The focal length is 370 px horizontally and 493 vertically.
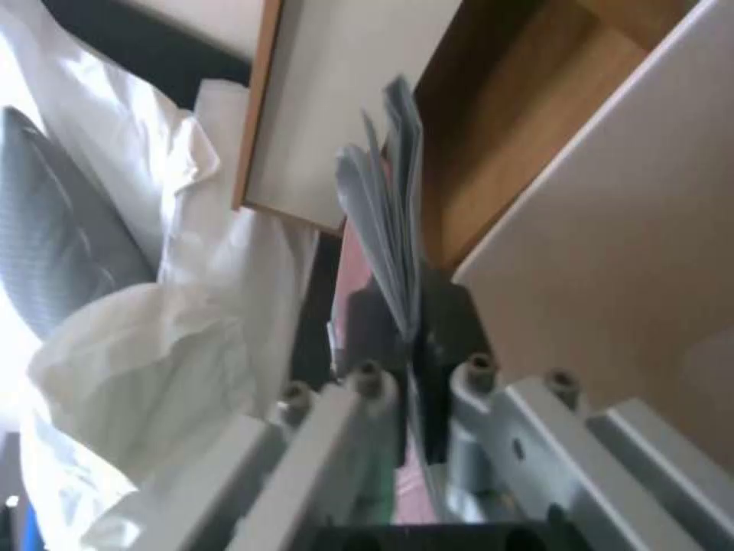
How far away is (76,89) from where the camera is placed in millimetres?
630

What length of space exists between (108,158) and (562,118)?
73.4 centimetres

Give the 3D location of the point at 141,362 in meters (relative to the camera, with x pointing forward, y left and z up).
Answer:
(0.422, 0.256, -0.076)

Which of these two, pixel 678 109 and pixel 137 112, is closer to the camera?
pixel 678 109

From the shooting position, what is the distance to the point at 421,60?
385 mm

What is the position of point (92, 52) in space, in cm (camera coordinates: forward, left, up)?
(63.5, 47.2, 28.6)

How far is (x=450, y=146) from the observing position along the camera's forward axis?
74.6 centimetres

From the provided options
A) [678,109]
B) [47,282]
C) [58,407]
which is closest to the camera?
[678,109]

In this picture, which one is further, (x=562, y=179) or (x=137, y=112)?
(x=137, y=112)

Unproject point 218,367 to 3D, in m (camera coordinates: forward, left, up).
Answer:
(0.491, 0.196, -0.094)

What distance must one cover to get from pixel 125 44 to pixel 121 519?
0.608 m

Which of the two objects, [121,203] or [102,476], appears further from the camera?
[121,203]

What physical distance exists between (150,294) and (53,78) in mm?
398

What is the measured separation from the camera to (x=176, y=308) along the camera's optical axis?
474mm

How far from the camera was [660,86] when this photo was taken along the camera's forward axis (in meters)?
0.169

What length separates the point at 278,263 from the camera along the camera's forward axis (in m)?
0.640

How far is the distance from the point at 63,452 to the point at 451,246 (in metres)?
0.595

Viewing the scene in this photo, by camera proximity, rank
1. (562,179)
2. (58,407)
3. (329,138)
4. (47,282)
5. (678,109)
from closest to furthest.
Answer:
1. (678,109)
2. (562,179)
3. (58,407)
4. (329,138)
5. (47,282)

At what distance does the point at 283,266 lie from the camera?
643mm

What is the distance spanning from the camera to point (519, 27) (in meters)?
0.607

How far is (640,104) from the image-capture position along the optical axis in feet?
0.575

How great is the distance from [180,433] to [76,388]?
0.385ft

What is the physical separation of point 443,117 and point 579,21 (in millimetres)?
310
